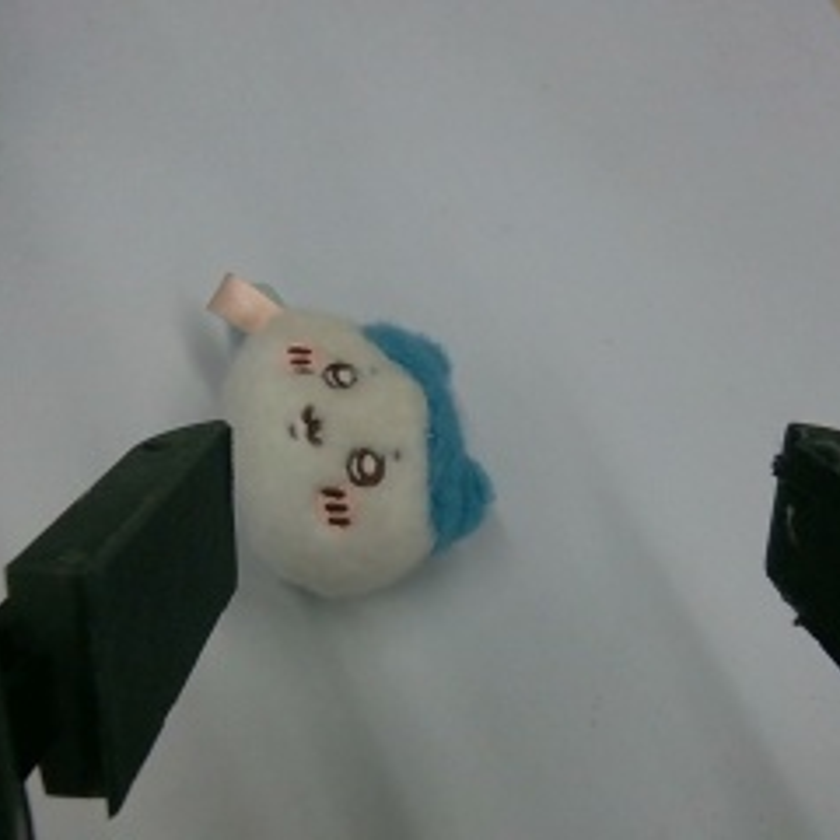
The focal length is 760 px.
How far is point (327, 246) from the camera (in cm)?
21.6
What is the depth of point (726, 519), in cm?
21.5
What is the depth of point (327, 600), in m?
0.174
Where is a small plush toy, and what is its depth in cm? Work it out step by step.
Position in the image: (362, 484)
Edge pixels: (341, 320), (374, 584)
Size in pixels = √((374 - 341)² + (584 - 320)²) = 266 px
Actual size ≈ 5.8 cm
Depth = focal length × actual size / size in pixels = 760 × 5.8 / 266 = 16.6 cm
